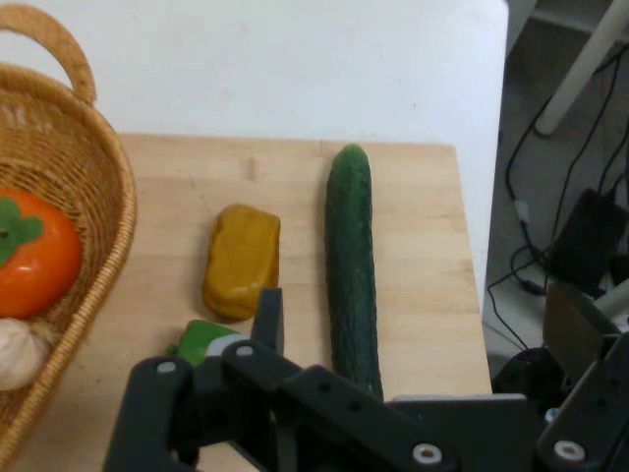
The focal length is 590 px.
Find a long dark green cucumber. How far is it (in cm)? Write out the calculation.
Position in the image: (350, 277)
Edges: (326, 274), (374, 271)
Size in pixels = sqrt((374 - 326)^2 + (274 - 271)^2) = 48 px
True size: about 3.8 cm
Distance = focal length * true size / size in pixels = 590 * 3.8 / 48 = 46.7 cm
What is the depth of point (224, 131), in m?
0.556
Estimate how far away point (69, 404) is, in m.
0.419
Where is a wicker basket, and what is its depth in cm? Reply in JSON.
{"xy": [62, 154], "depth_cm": 49.1}
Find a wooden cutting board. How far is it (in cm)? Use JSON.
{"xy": [189, 177], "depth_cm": 51.1}
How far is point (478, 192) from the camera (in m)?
0.553
